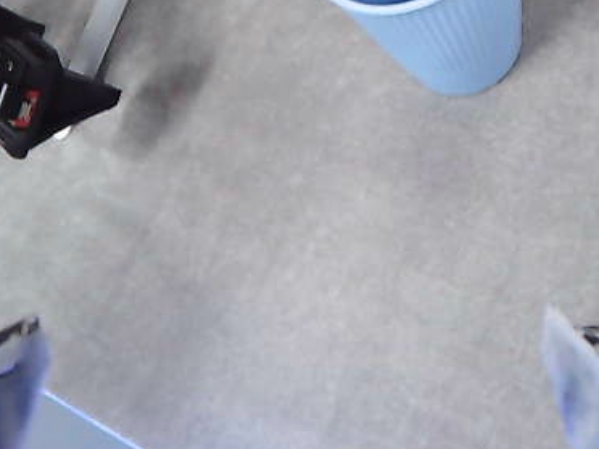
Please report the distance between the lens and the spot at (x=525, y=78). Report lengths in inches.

14

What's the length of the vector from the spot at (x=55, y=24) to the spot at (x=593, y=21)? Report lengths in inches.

14

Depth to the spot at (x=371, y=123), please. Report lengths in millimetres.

377

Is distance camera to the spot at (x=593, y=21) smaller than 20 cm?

no

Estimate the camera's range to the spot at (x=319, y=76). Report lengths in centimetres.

40

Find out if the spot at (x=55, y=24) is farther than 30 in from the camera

no

